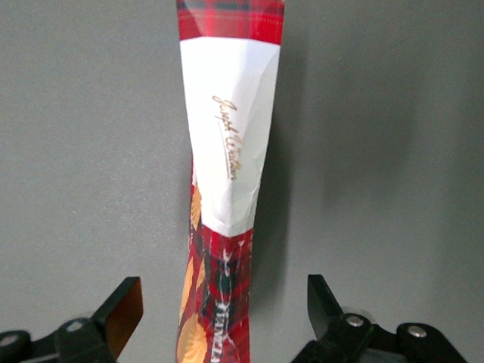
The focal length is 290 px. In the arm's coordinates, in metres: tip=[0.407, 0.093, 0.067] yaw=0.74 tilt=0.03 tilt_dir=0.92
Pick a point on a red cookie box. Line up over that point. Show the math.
Red cookie box: at (227, 150)
Where the gripper would land: (222, 279)
Error right in the image: about 0.005 m
Error up in the image: about 0.074 m
Image right, in the arm's axes = (cos(yaw), sin(yaw)) = (cos(0.74), sin(0.74)) = (0.738, 0.674)
Image up, in the arm's axes = (-sin(yaw), cos(yaw)) = (-0.674, 0.738)
Move = error right * image right + error up * image up = 0.005 * (0.738, 0.674) + 0.074 * (-0.674, 0.738) = (-0.046, 0.058) m
New position = tip + move = (0.407, 0.093) + (-0.046, 0.058) = (0.361, 0.151) m
Distance to move = sqrt((-0.046)^2 + 0.058^2) = 0.074 m
Lined up already (within 0.02 m)? 0.074 >= 0.02, so no
